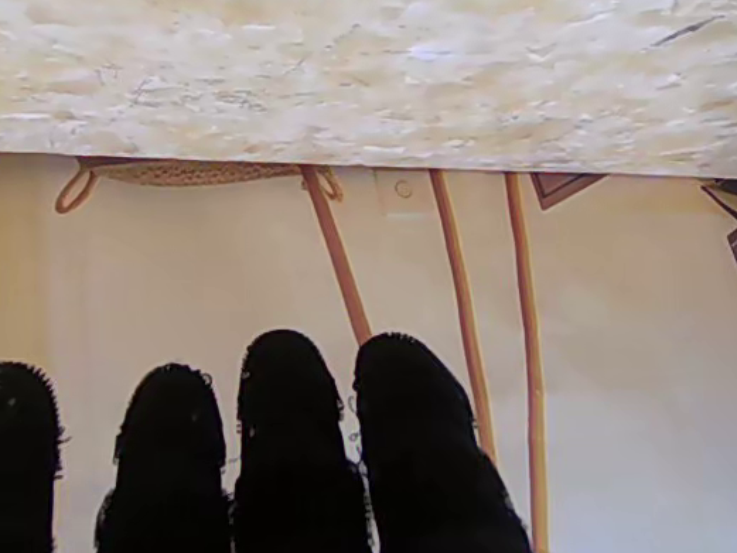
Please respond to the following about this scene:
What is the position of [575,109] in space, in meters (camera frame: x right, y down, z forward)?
(0.133, -0.109, 0.498)

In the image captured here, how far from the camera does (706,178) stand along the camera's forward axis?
73.6cm

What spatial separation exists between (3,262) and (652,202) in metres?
0.529

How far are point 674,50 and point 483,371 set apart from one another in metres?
0.258

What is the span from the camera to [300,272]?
533mm

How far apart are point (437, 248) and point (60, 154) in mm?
271

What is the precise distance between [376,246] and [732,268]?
361 mm

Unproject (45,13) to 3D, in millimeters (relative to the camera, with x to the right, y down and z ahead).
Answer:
(-133, -108, 308)

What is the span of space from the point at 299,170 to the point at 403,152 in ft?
0.253

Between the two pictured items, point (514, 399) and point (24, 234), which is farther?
point (514, 399)

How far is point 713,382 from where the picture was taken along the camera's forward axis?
2.156 feet

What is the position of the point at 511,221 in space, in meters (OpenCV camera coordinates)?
(0.112, -0.044, 0.613)

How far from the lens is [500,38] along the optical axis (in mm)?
377

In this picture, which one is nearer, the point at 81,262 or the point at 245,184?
the point at 81,262

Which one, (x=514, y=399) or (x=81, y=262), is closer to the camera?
(x=81, y=262)

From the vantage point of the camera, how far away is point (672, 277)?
673 mm

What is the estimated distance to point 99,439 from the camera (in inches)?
17.32

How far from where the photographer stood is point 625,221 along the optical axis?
0.666 m

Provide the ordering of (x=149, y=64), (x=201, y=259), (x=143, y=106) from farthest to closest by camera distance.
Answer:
(x=201, y=259) → (x=143, y=106) → (x=149, y=64)

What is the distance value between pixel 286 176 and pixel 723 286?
1.364 ft

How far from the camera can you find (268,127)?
0.473 metres

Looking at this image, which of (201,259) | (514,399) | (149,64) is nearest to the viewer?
(149,64)

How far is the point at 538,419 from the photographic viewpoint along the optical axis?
1.881 feet
